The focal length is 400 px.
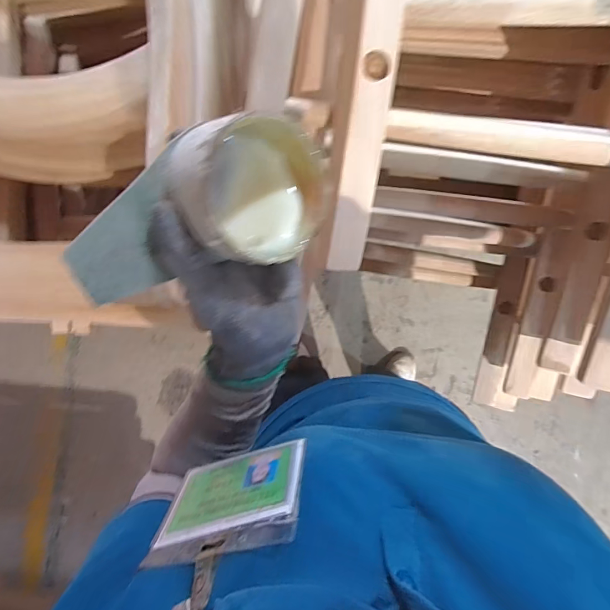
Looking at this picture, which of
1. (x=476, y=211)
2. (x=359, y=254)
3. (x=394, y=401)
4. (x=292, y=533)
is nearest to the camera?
(x=292, y=533)

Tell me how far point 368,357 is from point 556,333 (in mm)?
913

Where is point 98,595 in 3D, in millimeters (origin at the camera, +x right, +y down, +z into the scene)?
(-114, 158, 214)

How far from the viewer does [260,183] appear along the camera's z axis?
244 mm

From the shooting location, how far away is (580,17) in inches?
11.02

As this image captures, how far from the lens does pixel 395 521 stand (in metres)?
0.237

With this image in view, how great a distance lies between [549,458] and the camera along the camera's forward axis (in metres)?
1.349

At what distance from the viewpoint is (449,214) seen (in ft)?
1.590

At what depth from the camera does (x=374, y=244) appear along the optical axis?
591 millimetres

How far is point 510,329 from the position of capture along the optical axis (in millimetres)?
591

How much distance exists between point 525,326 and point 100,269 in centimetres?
49.9

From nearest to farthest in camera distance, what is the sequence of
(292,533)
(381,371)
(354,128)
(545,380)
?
1. (292,533)
2. (354,128)
3. (545,380)
4. (381,371)

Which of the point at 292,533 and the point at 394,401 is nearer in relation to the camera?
the point at 292,533

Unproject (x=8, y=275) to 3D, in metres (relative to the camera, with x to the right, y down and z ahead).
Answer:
(-0.539, -0.054, 0.673)

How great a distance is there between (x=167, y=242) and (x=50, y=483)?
5.205ft

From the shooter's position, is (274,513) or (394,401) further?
(394,401)

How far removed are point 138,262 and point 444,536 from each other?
0.750 ft

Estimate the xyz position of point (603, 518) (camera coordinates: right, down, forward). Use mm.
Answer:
(912, 655, 1335)

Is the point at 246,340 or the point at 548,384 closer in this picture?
the point at 246,340

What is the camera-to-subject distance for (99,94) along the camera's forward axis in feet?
1.552

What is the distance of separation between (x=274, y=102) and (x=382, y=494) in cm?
30.8

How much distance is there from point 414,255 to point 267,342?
38.5 centimetres

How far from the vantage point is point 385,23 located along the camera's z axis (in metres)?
0.280
